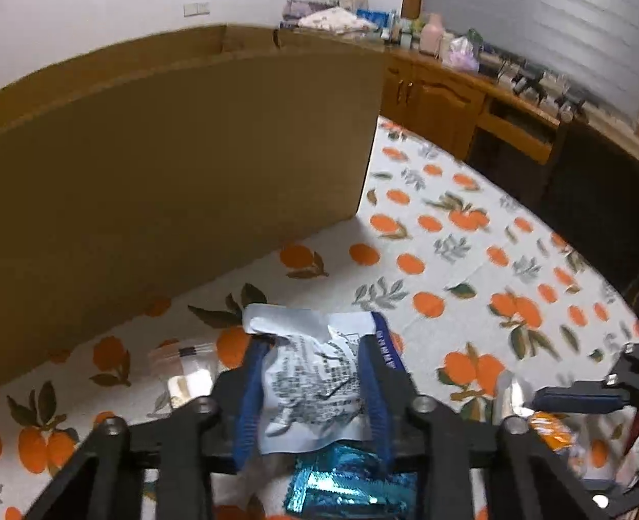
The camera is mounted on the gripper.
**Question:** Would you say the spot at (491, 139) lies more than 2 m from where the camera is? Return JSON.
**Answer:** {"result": false}

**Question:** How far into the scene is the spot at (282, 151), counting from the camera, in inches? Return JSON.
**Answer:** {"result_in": 5.8}

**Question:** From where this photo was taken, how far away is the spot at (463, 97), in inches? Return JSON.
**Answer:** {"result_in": 41.9}

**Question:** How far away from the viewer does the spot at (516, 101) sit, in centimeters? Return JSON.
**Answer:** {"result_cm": 90.0}

